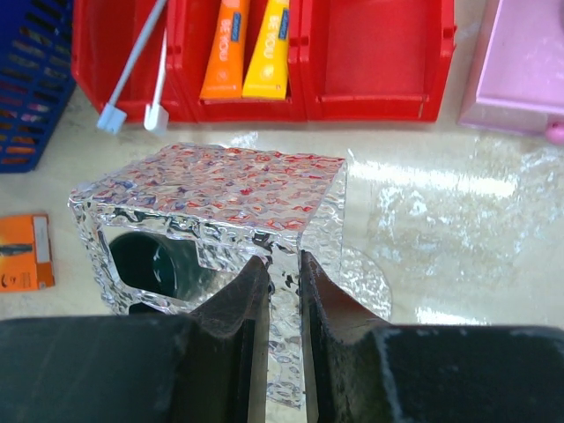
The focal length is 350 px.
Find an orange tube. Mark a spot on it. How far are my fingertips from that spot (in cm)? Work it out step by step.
Where the fingertips would meet: pixel (285, 258), depth ~ 14.9 cm
Orange tube: pixel (224, 48), depth ~ 34.7 cm
Forward = object depth - fingertip depth = 34.7 - 14.9 = 19.8 cm
Right of the fingertips ~ -6.4 cm
Down from the fingertips ~ -18.7 cm
Straight-line distance = sqrt(forward**2 + right**2 + down**2) = sqrt(19.8**2 + (-6.4)**2 + (-18.7)**2) = 28.0 cm
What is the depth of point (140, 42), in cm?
38.8
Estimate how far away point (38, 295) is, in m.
0.470
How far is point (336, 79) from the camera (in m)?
0.360
